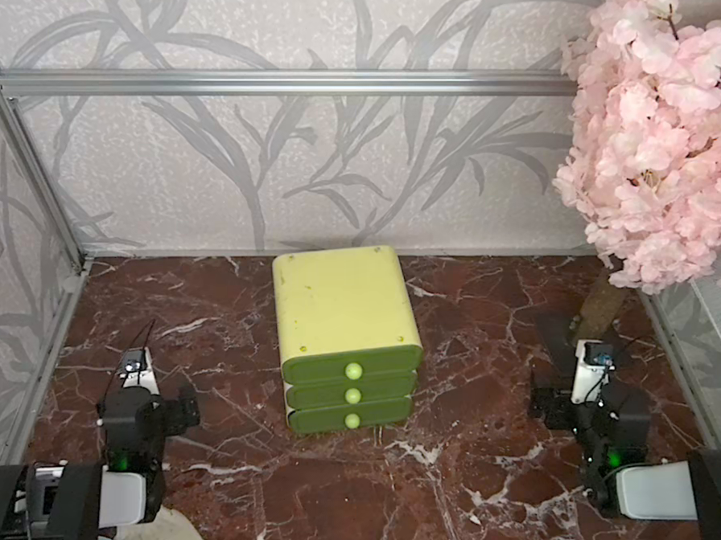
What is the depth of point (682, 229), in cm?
71.7
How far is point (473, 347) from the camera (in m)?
1.090
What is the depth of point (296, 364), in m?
0.809
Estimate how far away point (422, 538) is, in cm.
86.7
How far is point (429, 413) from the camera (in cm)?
99.8
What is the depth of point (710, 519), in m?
0.503
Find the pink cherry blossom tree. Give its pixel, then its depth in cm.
(714, 138), 68.1 cm
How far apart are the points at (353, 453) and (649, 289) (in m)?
0.512
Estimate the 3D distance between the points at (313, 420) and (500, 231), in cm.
59.4
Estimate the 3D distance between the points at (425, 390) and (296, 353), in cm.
31.5
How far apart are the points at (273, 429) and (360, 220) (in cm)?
47.3
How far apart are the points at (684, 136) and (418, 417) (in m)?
0.561
